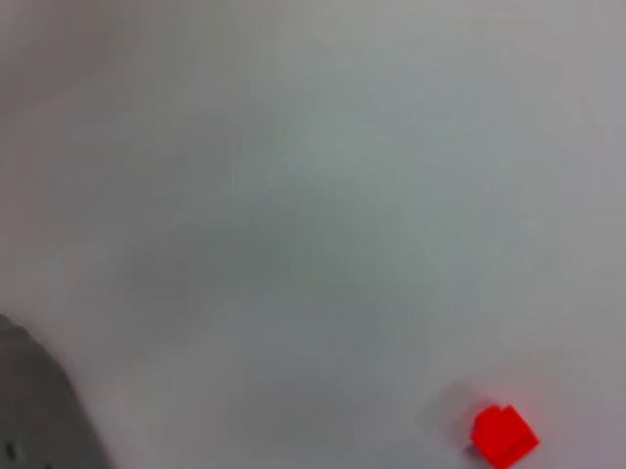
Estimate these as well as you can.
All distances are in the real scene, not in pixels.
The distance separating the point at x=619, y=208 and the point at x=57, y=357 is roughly 7 inches.
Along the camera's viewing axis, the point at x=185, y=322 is 8 inches out.
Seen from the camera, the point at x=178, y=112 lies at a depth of 8 inches.
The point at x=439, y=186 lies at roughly 7 inches from the camera.
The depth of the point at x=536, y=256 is 7 inches.
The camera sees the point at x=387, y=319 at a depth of 8 inches.
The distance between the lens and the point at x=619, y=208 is 7 inches.
